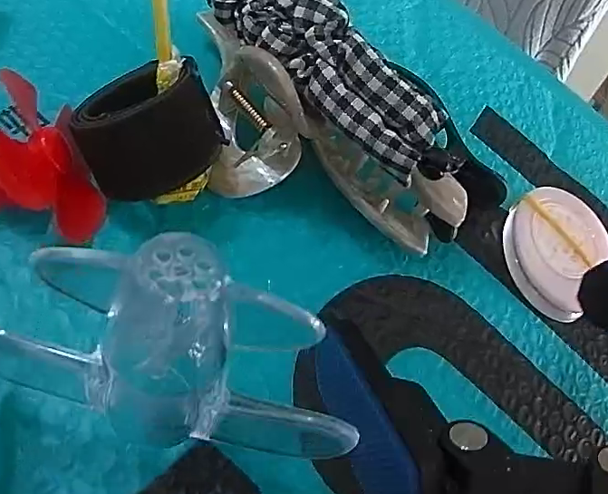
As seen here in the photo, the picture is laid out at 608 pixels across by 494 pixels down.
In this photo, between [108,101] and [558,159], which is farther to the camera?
[558,159]

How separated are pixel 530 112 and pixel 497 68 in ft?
0.10

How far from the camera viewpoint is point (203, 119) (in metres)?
0.15

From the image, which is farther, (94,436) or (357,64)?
(357,64)

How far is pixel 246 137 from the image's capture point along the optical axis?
0.574ft

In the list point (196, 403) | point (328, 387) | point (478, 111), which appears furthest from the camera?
point (478, 111)

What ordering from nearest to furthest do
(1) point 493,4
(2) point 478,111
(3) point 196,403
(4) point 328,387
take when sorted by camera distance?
(3) point 196,403 < (4) point 328,387 < (2) point 478,111 < (1) point 493,4

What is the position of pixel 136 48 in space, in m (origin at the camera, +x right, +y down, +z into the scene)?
(-0.064, -0.078, 0.201)

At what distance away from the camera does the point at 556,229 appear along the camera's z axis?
207 mm

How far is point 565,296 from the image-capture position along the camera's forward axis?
0.19m

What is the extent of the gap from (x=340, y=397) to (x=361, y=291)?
2.73 inches

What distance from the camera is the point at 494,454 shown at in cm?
8.1

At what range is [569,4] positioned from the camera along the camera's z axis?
0.38 m

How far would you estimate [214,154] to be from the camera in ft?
0.50

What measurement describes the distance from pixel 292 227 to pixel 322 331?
6.7 centimetres

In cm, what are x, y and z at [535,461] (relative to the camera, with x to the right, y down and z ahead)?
(4.1, 3.6, 8.4)

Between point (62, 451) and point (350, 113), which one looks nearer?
point (62, 451)

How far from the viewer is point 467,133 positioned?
9.42 inches

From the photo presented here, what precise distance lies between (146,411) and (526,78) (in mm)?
263

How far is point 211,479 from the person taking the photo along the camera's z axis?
0.427ft

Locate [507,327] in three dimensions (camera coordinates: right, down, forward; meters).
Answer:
(0.074, 0.030, 0.190)

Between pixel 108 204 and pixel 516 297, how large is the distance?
0.15 metres

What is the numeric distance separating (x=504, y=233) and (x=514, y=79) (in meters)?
0.10
